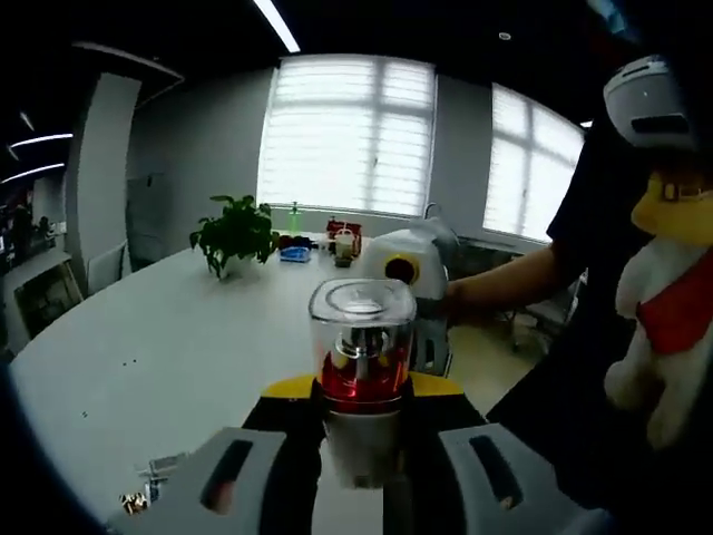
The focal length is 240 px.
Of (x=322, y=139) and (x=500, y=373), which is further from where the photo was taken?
(x=322, y=139)

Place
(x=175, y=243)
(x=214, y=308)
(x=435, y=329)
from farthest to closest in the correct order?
(x=175, y=243) → (x=214, y=308) → (x=435, y=329)

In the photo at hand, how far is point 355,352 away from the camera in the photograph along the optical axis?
0.081 meters

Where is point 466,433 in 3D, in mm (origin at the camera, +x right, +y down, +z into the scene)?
(29, 45, 48)

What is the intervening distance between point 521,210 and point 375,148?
1.796 metres

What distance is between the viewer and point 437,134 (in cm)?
200.1

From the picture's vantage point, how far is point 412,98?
1936 mm

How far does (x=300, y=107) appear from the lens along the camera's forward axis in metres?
1.981

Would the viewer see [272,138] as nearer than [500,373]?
No

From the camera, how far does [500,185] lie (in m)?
2.146

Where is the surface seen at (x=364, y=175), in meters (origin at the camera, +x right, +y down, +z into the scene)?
(0.037, -0.914, 2.221)

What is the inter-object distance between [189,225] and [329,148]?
1909 mm

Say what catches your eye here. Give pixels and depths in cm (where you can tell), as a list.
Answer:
- skincare bottle (362, 334): 8.0 cm
- white table (156, 357)
- plush toy (668, 301)
- potted plant (232, 235): 78.1 cm

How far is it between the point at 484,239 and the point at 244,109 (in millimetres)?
3024

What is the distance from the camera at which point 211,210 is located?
2.265 meters

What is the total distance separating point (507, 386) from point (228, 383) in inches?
68.61

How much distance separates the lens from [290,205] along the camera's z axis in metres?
2.318

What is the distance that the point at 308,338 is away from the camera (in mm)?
587
